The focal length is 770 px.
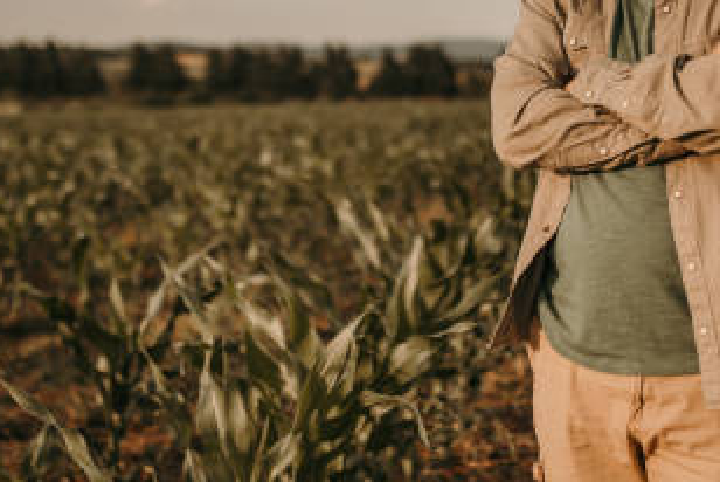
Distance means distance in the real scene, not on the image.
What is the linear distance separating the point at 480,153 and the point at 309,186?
544 centimetres

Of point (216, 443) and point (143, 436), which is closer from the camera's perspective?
point (216, 443)

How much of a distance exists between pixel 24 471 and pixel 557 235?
2057 mm

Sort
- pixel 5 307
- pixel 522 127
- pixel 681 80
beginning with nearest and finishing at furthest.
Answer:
pixel 681 80
pixel 522 127
pixel 5 307

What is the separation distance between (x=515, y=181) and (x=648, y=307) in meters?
4.13

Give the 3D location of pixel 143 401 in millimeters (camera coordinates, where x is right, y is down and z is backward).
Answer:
(-1225, 916, -4739)

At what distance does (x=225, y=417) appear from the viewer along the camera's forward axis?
2199 mm

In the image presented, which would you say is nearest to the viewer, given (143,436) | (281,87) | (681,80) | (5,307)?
(681,80)

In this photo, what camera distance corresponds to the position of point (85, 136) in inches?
854

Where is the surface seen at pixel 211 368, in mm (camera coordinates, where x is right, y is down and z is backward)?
(-423, 368, -2364)

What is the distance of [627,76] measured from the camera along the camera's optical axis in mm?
1892

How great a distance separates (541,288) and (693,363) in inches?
19.6

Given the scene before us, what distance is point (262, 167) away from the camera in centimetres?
1051

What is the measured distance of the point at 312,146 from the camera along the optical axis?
14953 mm

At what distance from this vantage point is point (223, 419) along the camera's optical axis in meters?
2.19

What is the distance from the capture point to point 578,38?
2099 millimetres

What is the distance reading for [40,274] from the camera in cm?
963

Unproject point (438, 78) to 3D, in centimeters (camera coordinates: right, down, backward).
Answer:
(746, -1531, -7122)

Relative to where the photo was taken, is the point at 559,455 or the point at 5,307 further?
the point at 5,307

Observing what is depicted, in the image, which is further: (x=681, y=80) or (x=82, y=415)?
(x=82, y=415)

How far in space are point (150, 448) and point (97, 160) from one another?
32.9ft

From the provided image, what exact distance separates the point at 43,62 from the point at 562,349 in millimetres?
78064

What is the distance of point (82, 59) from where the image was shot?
251 feet
